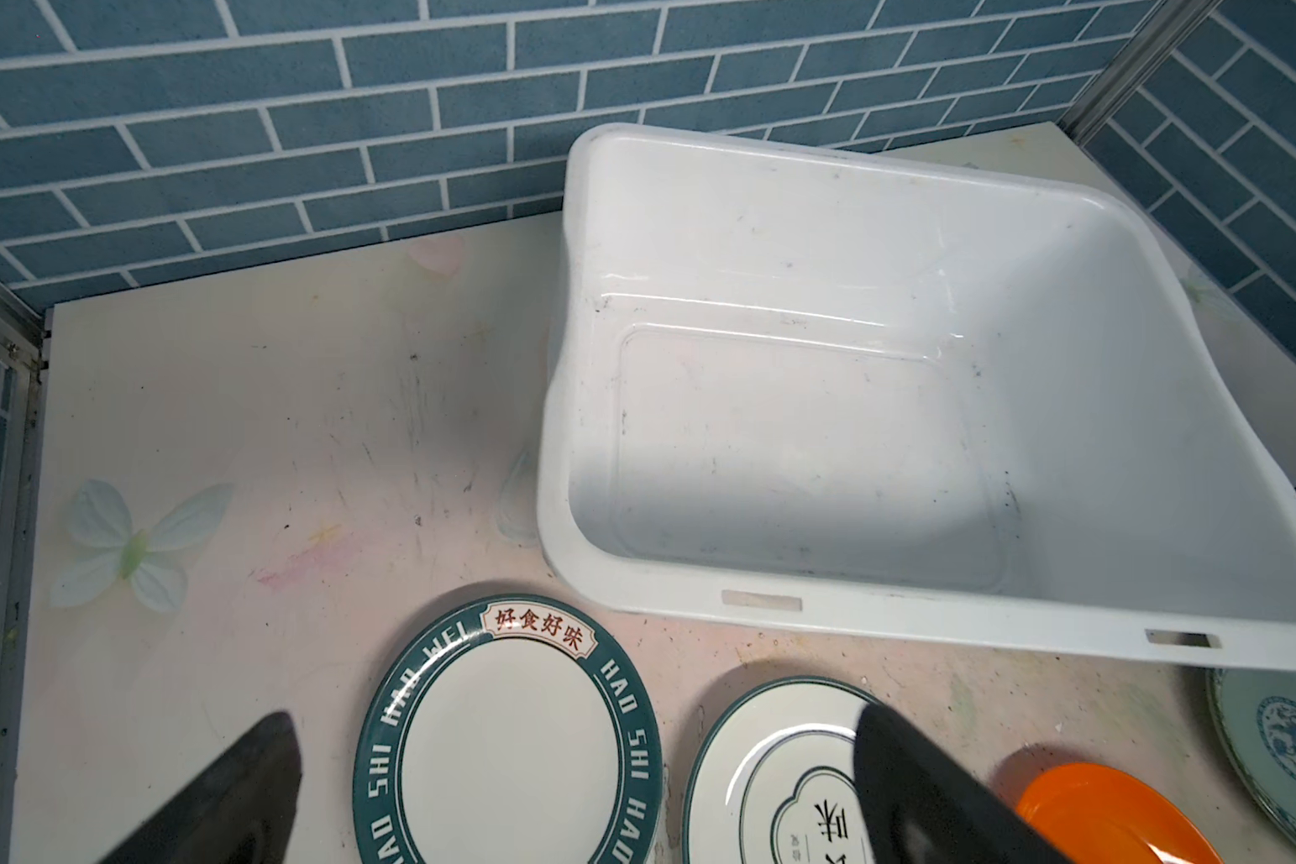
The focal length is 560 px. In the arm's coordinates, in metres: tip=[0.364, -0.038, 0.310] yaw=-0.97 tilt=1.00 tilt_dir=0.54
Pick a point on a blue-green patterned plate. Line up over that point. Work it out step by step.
Blue-green patterned plate: pixel (507, 764)
Going straight down, the gripper lands at: (520, 760)
Error right in the image: about -0.008 m
Error up in the image: about -0.002 m
Image right, in the arm's axes = (cos(yaw), sin(yaw)) = (cos(-0.97), sin(-0.97)) = (0.565, -0.825)
Image up, in the arm's axes = (-sin(yaw), cos(yaw)) = (0.825, 0.565)
Move = error right * image right + error up * image up = -0.008 * (0.565, -0.825) + (-0.002) * (0.825, 0.565) = (-0.006, 0.005) m
Goal = tip + move = (0.364, -0.038) + (-0.006, 0.005) = (0.358, -0.033) m
Distance to move = sqrt((-0.006)^2 + 0.005^2) = 0.008 m
Lined up before moving (within 0.02 m)? 0.008 < 0.02, so yes
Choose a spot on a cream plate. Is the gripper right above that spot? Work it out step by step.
Cream plate: pixel (771, 803)
Going straight down, the gripper lands at: (520, 760)
Error right in the image: about 0.155 m
Error up in the image: about -0.023 m
Image right, in the arm's axes = (cos(yaw), sin(yaw)) = (cos(-0.97), sin(-0.97)) = (0.565, -0.825)
Image up, in the arm's axes = (-sin(yaw), cos(yaw)) = (0.825, 0.565)
Move = error right * image right + error up * image up = 0.155 * (0.565, -0.825) + (-0.023) * (0.825, 0.565) = (0.069, -0.141) m
Goal = tip + move = (0.364, -0.038) + (0.069, -0.141) = (0.433, -0.179) m
Distance to move = sqrt(0.069^2 + (-0.141)^2) = 0.157 m
Lined up (within 0.02 m)? 0.157 >= 0.02, so no
